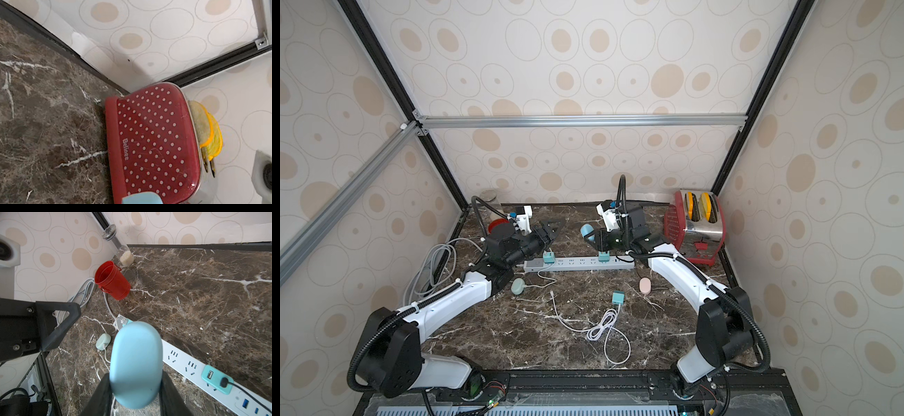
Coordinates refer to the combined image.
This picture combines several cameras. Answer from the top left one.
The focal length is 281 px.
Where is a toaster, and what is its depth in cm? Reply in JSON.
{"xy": [152, 142], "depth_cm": 56.1}
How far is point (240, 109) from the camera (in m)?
0.784
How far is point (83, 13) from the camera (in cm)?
59.2
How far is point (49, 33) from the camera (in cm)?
58.8
